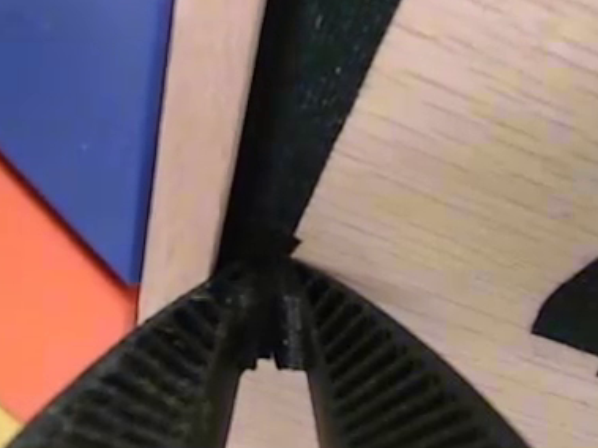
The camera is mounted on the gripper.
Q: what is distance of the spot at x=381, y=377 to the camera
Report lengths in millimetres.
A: 96
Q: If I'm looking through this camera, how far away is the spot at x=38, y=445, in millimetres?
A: 85
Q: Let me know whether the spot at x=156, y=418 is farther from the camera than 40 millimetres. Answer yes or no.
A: Yes.
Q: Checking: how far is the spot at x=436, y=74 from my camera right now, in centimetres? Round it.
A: 10
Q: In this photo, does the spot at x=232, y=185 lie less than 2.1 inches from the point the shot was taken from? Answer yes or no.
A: No.
